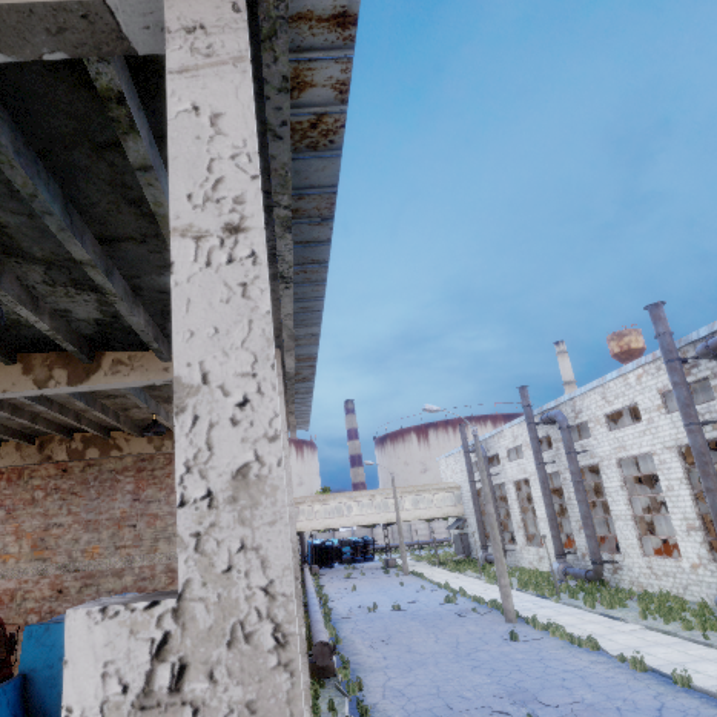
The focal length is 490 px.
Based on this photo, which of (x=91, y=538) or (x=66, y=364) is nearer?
(x=66, y=364)

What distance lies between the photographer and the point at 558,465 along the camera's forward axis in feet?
112

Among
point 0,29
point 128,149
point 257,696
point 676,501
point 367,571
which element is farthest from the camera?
point 367,571

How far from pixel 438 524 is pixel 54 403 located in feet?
234

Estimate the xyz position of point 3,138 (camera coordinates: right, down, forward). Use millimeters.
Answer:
(-2544, -1562, 3347)

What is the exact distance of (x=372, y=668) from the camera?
55.4 feet

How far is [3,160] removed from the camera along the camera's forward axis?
137 inches

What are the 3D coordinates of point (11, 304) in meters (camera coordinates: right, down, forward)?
(-4.22, -0.65, 5.58)

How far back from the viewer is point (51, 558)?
13.3 metres

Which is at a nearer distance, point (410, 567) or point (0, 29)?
point (0, 29)

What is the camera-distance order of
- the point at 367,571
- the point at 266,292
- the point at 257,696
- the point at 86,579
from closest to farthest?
the point at 257,696
the point at 266,292
the point at 86,579
the point at 367,571

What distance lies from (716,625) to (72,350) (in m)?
22.8

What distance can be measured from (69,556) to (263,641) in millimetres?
15278

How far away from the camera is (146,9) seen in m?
2.45

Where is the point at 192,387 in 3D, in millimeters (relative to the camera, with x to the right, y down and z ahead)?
(-633, 113, 1790)

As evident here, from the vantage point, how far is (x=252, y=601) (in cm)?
158

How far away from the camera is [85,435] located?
13.9 meters

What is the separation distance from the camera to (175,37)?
2326 millimetres

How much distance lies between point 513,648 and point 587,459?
1582cm

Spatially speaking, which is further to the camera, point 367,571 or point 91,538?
point 367,571

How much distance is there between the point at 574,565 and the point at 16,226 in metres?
36.4

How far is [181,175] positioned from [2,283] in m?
4.58

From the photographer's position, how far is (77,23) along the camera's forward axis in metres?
2.44
